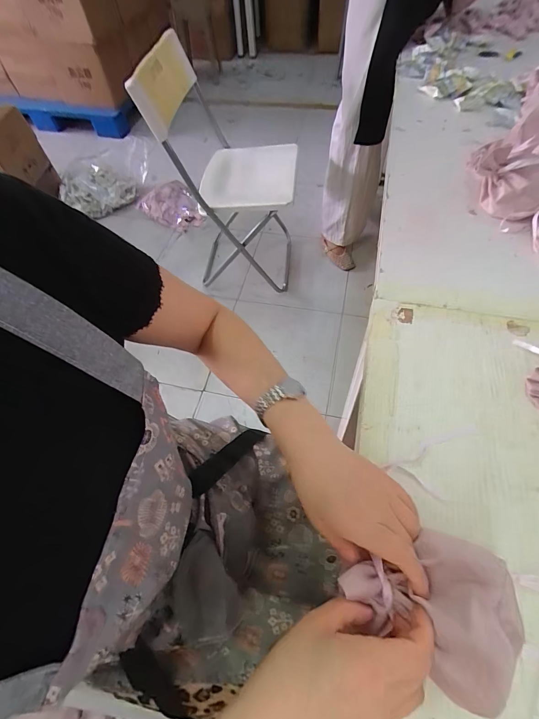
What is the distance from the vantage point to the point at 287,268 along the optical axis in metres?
1.560

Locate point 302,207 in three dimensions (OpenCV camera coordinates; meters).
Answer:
(0.165, -0.766, 1.670)

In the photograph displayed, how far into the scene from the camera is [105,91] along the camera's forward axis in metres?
2.141

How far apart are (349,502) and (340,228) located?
135.2cm

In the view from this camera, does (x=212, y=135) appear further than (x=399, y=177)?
Yes

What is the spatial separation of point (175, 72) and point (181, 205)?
674 millimetres

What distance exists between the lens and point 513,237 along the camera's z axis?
1.702 ft

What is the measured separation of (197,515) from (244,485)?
4.55 inches

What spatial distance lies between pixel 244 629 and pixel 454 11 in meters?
1.476

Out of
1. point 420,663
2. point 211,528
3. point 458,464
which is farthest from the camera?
point 211,528

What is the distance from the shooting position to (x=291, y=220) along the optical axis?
1629 millimetres

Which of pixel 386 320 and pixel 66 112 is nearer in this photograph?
pixel 386 320

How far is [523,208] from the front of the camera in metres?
0.514

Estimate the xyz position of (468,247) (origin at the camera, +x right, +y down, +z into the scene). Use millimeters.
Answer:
(313, -176, 520)

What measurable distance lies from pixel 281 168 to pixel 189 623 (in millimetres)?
1322

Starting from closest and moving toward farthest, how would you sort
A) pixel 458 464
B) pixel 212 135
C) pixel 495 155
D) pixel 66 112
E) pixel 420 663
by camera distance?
pixel 420 663
pixel 458 464
pixel 495 155
pixel 212 135
pixel 66 112

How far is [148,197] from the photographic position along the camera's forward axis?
1.683m

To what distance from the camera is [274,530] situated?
0.506 meters

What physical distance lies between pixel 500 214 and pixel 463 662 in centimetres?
58.8

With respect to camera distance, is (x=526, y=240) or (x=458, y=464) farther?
(x=526, y=240)

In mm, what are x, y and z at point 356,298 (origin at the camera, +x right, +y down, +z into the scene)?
(362, -253, 1384)

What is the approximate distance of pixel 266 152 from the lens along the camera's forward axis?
1.177 metres

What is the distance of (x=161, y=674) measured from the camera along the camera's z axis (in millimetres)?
378
